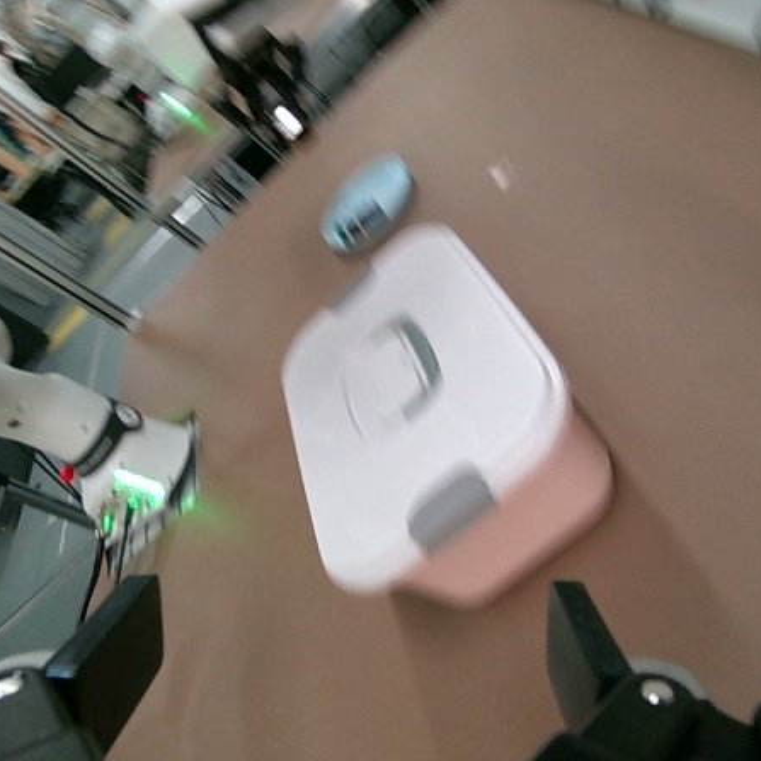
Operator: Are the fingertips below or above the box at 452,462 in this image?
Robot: Below.
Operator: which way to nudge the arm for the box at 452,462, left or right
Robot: right
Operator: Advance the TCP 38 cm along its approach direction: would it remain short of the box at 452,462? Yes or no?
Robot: No.
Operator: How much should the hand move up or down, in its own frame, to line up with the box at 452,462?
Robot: 5.2 cm down.
